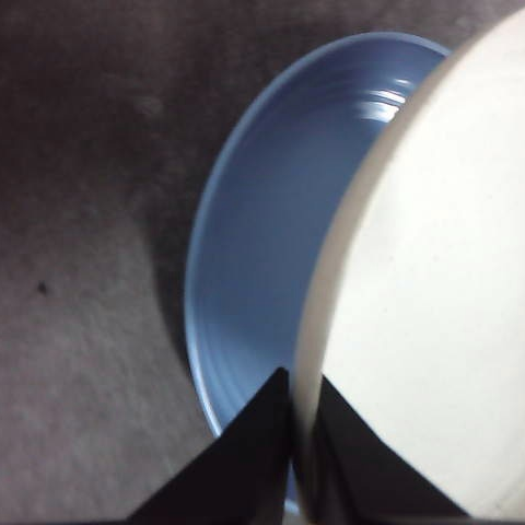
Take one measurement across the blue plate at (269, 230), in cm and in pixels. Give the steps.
Real size ≈ 14.7 cm
Edges: (193, 383), (369, 33)
Size in pixels = √((369 - 193)² + (383 - 33)²) = 392 px
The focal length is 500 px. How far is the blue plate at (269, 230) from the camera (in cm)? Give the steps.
Distance from the camera = focal length · real size / size in pixels = 500 · 14.7 / 392 = 18.8 cm
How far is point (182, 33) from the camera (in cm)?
17.9
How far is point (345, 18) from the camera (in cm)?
21.7
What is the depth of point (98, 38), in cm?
16.3
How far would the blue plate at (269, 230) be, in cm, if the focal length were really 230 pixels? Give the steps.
Distance from the camera = focal length · real size / size in pixels = 230 · 14.7 / 392 = 8.6 cm
